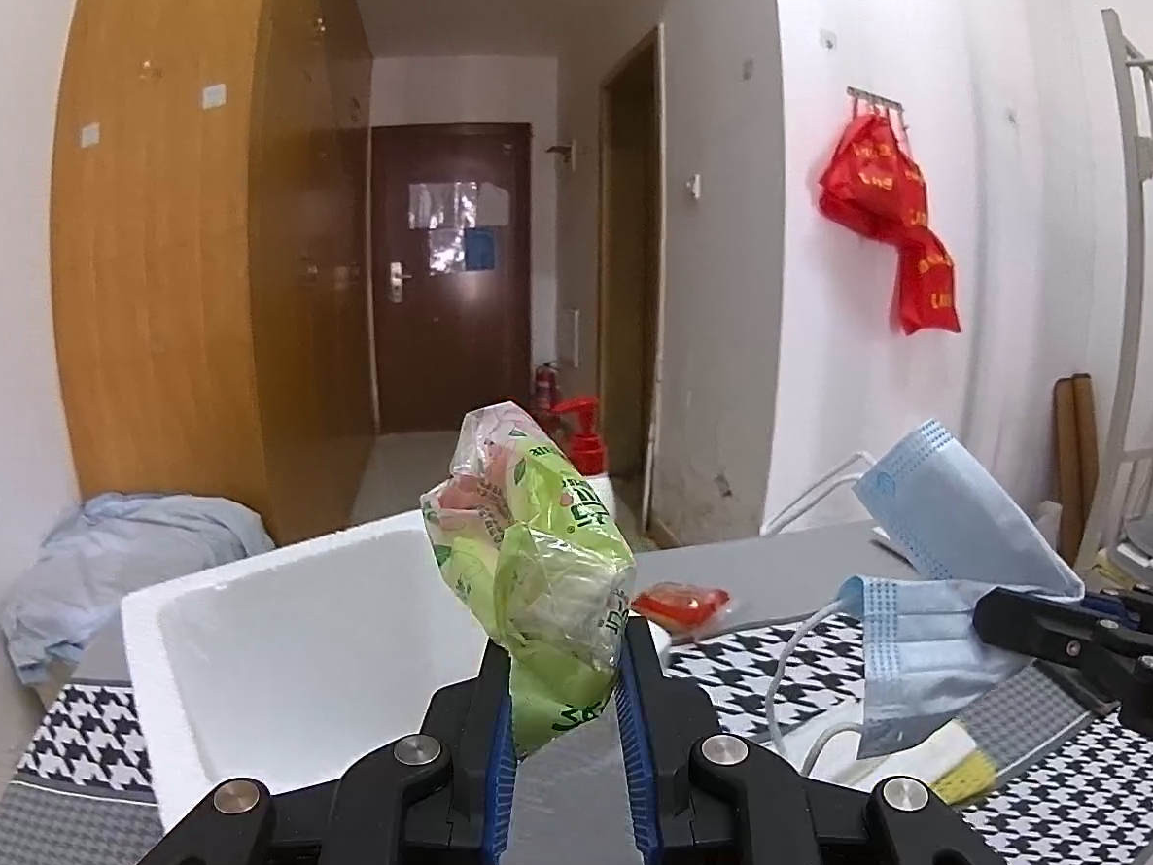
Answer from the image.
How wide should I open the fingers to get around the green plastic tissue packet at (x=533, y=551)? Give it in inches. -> roughly 1.3 in
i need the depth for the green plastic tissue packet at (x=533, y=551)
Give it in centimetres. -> About 10.9 cm from the camera.
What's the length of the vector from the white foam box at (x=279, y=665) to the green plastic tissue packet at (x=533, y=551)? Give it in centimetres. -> Straight line: 22.6 cm.
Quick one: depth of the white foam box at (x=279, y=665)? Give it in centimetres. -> It's about 26.8 cm away.
